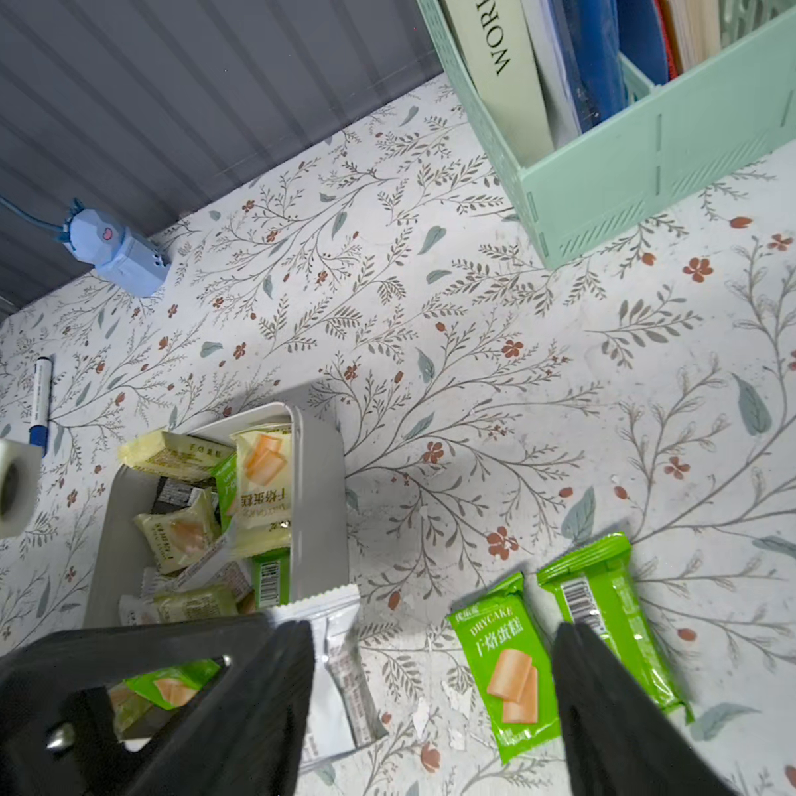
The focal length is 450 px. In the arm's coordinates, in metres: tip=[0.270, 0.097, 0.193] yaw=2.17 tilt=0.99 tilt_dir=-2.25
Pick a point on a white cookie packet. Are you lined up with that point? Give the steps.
White cookie packet: at (338, 655)
Going straight down, the gripper lands at: (575, 637)
Error right in the image ≈ -0.071 m
Error up in the image ≈ -0.006 m
Image right, in the arm's axes = (cos(yaw), sin(yaw)) = (cos(2.17), sin(2.17)) = (-0.564, 0.826)
Image up, in the arm's axes = (-sin(yaw), cos(yaw)) = (-0.826, -0.564)
Move = error right × image right + error up × image up = -0.071 × (-0.564, 0.826) + (-0.006) × (-0.826, -0.564) = (0.045, -0.055) m
Target = tip + move = (0.270, 0.097) + (0.045, -0.055) = (0.315, 0.042) m
Length of the move = √(0.045² + (-0.055)²) = 0.071 m
Lined up (within 0.02 m)? 0.071 ≥ 0.02, so no
